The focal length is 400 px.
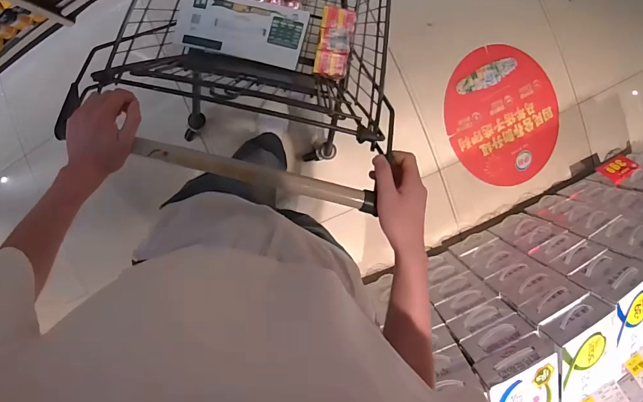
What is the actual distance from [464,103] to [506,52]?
0.984ft

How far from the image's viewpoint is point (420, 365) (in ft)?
1.60

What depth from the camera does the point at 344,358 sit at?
0.890ft

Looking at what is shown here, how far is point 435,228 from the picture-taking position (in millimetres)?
1584

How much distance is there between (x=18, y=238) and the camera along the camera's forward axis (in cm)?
39.9

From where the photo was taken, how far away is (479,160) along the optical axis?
1.49 metres

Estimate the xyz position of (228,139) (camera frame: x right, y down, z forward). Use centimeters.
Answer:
(-32.3, -21.5, 136.4)

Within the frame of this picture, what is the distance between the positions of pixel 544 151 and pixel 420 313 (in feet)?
4.38

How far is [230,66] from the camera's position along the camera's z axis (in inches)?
29.55

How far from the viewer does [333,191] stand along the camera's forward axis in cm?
55.8

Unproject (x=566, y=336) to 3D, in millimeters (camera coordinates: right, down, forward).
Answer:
(559, 297, 737)

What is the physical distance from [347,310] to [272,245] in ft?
0.57

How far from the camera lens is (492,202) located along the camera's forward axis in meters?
1.52

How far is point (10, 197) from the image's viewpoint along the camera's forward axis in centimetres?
133.5

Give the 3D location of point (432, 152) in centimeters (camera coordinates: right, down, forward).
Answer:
(43.0, -18.2, 148.8)

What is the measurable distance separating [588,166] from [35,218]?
1.90 meters

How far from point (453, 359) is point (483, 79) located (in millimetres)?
1063

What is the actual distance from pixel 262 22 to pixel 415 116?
0.85 metres
